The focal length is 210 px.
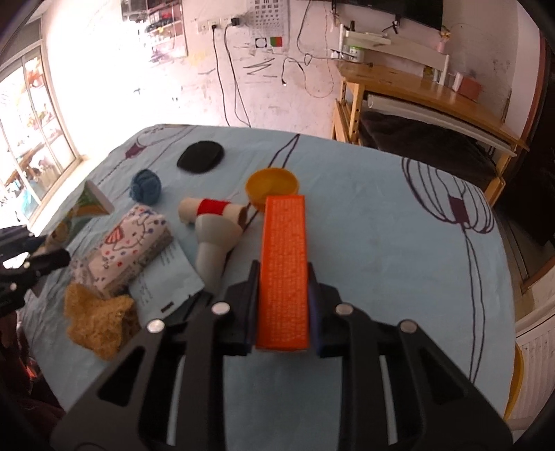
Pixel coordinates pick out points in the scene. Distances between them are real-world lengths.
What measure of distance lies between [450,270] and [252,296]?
0.158m

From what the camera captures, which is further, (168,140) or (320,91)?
(320,91)

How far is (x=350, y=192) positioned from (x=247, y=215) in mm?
94

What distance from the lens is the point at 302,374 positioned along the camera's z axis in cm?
9.5

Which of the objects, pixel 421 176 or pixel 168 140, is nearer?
pixel 421 176

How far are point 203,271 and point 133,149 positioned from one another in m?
0.277

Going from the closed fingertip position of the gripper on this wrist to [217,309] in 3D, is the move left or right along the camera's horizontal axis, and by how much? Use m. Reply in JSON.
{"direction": "left", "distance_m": 0.026}

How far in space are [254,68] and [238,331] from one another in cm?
148.7

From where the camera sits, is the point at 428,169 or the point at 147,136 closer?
the point at 428,169

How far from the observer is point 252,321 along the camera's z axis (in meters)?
0.079

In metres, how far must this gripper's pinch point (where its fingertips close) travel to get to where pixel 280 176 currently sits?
0.084

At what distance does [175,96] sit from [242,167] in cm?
163.0

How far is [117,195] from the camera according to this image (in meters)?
0.199

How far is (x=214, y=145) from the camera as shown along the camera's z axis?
0.230 meters

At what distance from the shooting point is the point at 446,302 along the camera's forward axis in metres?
0.114

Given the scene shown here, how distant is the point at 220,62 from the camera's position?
1112 mm

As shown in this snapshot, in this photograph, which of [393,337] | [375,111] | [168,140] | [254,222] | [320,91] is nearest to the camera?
[393,337]

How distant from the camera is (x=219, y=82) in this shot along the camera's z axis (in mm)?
1228

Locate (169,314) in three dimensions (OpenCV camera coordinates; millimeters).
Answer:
(-65, 56, 103)

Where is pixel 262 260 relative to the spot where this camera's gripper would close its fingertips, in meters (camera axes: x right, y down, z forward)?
(-0.011, -0.015, -0.021)

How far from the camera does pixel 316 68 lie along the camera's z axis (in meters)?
1.068

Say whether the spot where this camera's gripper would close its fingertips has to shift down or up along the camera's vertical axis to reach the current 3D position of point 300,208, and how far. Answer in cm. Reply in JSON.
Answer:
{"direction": "up", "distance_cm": 4.2}

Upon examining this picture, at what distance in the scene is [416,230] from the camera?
15.8cm

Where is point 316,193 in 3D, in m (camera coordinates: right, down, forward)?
(0.032, -0.023, 0.188)

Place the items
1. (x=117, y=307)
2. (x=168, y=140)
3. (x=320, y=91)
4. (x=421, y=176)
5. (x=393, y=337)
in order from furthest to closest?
(x=320, y=91), (x=168, y=140), (x=421, y=176), (x=117, y=307), (x=393, y=337)

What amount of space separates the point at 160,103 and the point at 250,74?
81.6 centimetres

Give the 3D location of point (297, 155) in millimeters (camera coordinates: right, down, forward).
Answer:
(18, -69, 225)
